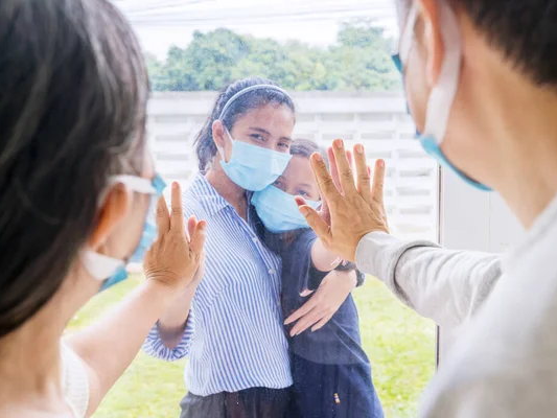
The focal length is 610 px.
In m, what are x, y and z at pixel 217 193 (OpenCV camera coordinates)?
(-0.12, -0.03, 1.19)

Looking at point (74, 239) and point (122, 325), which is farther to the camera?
point (122, 325)

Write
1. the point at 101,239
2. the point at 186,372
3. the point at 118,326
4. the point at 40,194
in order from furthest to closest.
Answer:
the point at 186,372 > the point at 118,326 > the point at 101,239 > the point at 40,194

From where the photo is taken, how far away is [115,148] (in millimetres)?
665

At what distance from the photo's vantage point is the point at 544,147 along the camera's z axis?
0.59 meters

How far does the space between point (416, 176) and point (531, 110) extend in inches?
27.8

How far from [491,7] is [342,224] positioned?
0.61 meters

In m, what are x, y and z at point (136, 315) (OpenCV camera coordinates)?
(-0.24, 0.18, 1.04)

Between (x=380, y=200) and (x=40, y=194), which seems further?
(x=380, y=200)

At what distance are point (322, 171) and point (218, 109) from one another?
24 cm

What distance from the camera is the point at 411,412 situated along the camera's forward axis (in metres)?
1.31

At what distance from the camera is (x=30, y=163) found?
23.7 inches

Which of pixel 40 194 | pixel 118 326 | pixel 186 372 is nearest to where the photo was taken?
pixel 40 194

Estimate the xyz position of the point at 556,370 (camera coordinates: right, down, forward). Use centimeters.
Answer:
(22, 13, 49)

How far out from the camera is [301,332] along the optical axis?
4.04 feet

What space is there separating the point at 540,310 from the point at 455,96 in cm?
27

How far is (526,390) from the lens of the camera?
0.49 meters

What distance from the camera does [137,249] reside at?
0.81 m

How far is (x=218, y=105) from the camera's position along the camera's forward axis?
1.19 metres

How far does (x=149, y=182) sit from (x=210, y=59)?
1.63 ft

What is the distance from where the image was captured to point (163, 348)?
119 centimetres

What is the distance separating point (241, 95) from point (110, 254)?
0.52 m
